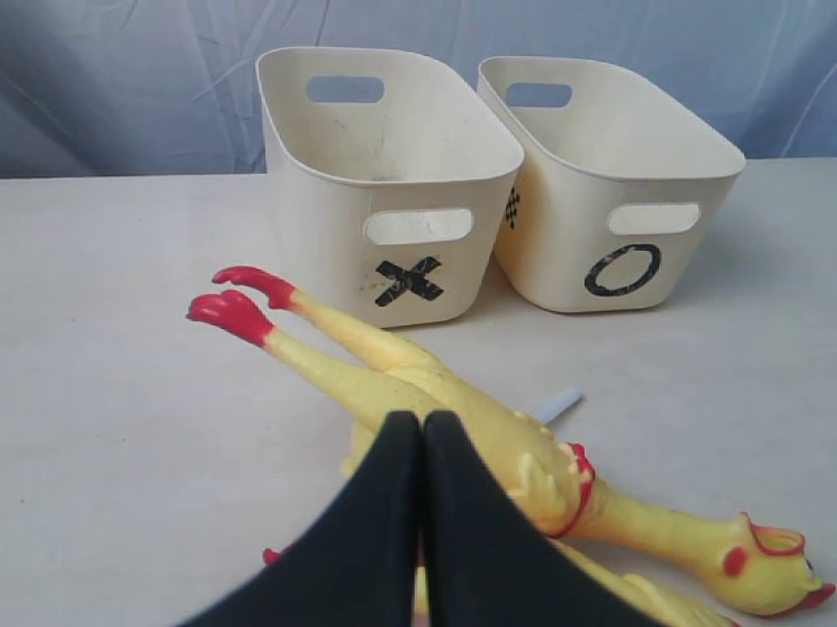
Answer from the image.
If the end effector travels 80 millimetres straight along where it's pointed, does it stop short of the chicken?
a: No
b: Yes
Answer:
b
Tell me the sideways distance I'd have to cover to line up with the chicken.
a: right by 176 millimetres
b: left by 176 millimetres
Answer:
a
